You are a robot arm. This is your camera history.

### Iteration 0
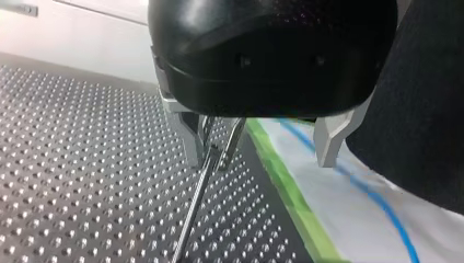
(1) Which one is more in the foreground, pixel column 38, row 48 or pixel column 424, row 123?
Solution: pixel column 424, row 123
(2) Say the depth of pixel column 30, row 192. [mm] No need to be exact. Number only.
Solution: 318
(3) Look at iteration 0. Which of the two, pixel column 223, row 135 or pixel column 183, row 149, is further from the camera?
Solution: pixel column 223, row 135

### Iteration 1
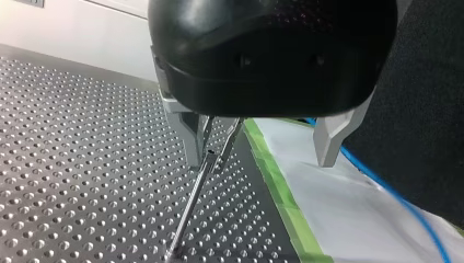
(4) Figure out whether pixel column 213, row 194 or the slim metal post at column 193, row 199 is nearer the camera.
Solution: slim metal post at column 193, row 199
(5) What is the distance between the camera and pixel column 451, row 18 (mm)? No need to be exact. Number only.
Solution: 662
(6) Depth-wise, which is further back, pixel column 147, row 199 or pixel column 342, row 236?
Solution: pixel column 342, row 236
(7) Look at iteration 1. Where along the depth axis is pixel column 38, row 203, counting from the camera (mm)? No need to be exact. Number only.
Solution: 330
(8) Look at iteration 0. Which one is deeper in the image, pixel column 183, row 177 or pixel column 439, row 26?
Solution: pixel column 439, row 26
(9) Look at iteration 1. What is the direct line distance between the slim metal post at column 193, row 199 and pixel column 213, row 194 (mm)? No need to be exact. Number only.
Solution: 137
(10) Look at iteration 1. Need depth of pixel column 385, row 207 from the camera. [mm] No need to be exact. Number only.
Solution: 647
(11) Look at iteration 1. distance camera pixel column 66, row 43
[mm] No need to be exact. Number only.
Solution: 1042
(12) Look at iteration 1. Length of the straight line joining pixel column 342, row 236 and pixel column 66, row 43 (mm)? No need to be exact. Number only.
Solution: 991
